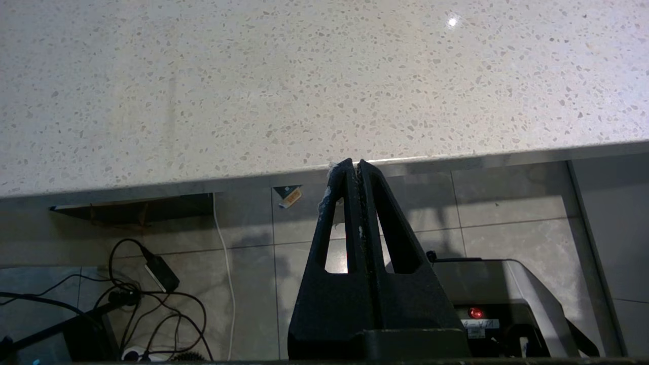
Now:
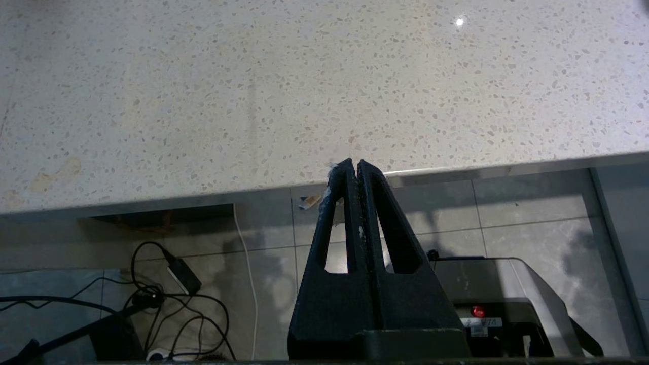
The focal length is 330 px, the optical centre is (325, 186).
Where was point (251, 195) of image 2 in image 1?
[170, 188]
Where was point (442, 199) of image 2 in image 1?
[423, 199]
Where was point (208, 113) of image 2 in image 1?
[129, 105]
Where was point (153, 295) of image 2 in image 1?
[130, 292]
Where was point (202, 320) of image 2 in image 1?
[179, 318]
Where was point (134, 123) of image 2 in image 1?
[54, 115]
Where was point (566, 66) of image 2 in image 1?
[494, 61]
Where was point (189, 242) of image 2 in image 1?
[168, 240]
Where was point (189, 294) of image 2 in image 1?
[167, 292]
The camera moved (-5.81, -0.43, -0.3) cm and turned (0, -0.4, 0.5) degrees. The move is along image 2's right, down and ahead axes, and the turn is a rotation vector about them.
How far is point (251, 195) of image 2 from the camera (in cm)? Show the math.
Match in image 1: (170, 188)
Lens distortion: small
Without the rotation = (170, 188) rotated by (0, 0.4, -0.5) degrees = (173, 189)
Disparity in x = 173 − 251 = -78 px
Pixels from centre = 173 − 325 = -152 px
Depth = (focal length × move right − pixels from centre × move ahead) ÷ disparity = (330 × (-5.81) − (-152) × (-0.3)) ÷ (-78) = (-1917.3 − 45.6) ÷ (-78) = -1962.9 ÷ (-78) = 25.2 cm
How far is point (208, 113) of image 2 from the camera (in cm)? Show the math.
Match in image 1: (129, 105)
Lens distortion: small
Without the rotation = (129, 105) rotated by (0, 0.4, -0.5) degrees = (131, 107)
Disparity in x = 131 − 208 = -77 px
Pixels from centre = 131 − 325 = -194 px
Depth = (focal length × move right − pixels from centre × move ahead) ÷ disparity = (330 × (-5.81) − (-194) × (-0.3)) ÷ (-77) = (-1917.3 − 58.2) ÷ (-77) = -1975.5 ÷ (-77) = 25.7 cm
